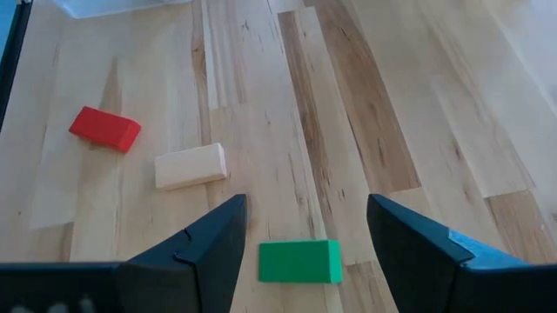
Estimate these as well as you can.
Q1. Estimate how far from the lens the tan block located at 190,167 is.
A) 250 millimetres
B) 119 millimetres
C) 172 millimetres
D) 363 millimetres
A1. A)

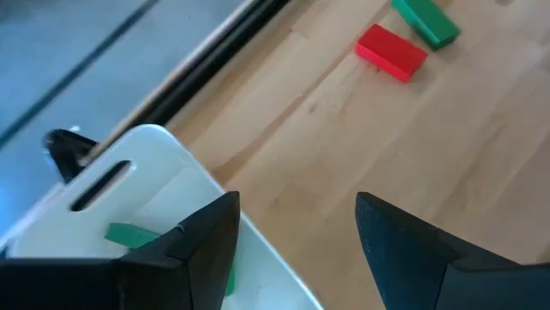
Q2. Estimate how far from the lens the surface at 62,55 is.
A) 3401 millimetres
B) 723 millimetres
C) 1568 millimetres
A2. C)

